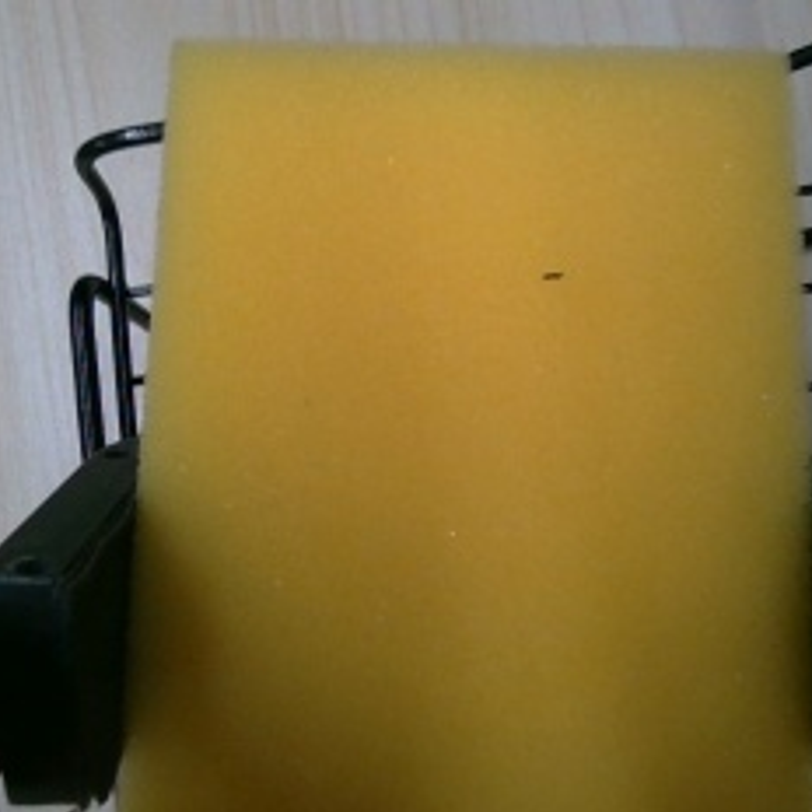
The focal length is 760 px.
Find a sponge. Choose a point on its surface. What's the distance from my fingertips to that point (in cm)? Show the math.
Where the fingertips would meet: at (433, 463), depth ≈ 11.2 cm
Sponge: at (474, 435), depth ≈ 7.5 cm
Forward = object depth - fingertip depth = 7.5 - 11.2 = -3.7 cm
Right of the fingertips ≈ 0.1 cm
Down from the fingertips ≈ -0.5 cm
Distance = √(forward² + right² + down²) = √((-3.7)² + 0.1² + (-0.5)²) = 3.7 cm
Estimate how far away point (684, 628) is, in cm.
7.3
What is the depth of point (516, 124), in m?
0.075
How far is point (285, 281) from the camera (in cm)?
7.4
